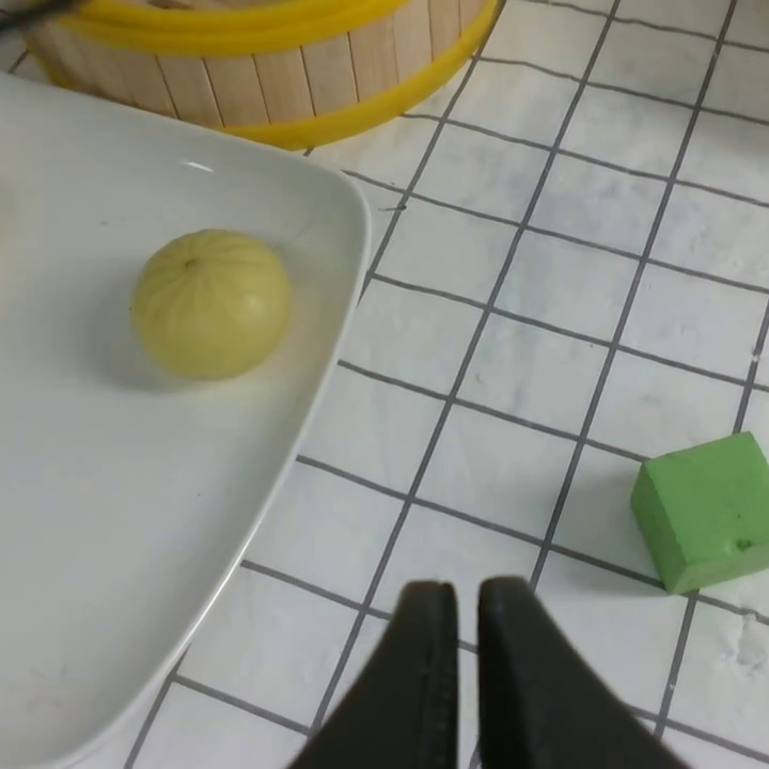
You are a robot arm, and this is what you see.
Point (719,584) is 0.0 cm above the table.
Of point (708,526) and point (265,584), point (708,526) is higher.
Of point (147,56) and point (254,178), point (147,56) is higher.
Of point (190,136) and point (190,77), point (190,77) is higher.
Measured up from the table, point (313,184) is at 2.3 cm.
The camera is 30.2 cm above the table.
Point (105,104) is 2.4 cm above the table.
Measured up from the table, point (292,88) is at 3.4 cm.
